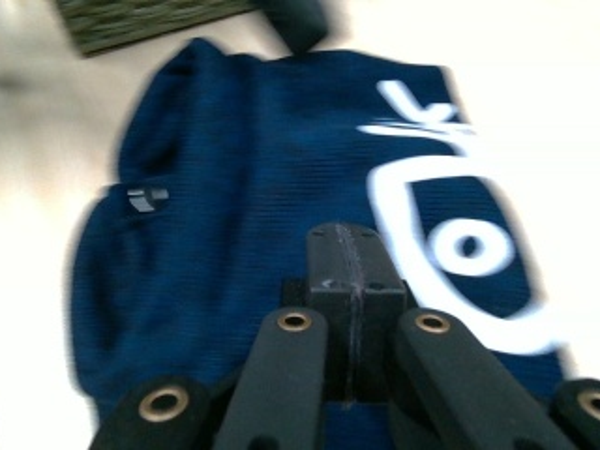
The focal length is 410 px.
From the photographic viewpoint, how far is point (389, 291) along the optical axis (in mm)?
80

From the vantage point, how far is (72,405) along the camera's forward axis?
0.155 metres

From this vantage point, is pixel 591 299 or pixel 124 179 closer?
pixel 591 299

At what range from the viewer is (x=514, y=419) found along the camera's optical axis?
0.167 ft

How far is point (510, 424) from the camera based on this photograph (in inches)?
1.97

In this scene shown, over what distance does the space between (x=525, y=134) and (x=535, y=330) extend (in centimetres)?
12.3

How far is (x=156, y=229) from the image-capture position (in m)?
0.193

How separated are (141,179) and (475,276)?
0.558ft

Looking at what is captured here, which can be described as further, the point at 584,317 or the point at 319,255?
the point at 584,317

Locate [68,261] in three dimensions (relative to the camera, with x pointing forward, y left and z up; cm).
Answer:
(19.0, 10.9, -1.7)

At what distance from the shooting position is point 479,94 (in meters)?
0.257

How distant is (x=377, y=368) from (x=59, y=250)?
0.177 metres

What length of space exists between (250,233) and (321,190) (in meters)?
0.042

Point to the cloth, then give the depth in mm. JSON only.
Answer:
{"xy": [229, 188], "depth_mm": 205}

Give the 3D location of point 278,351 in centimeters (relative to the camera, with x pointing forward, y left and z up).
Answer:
(6.5, 0.3, -2.0)

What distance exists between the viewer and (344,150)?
8.53 inches

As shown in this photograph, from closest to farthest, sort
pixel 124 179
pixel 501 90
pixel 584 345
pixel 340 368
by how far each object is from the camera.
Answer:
pixel 340 368, pixel 584 345, pixel 124 179, pixel 501 90

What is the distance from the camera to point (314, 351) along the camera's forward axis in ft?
0.212
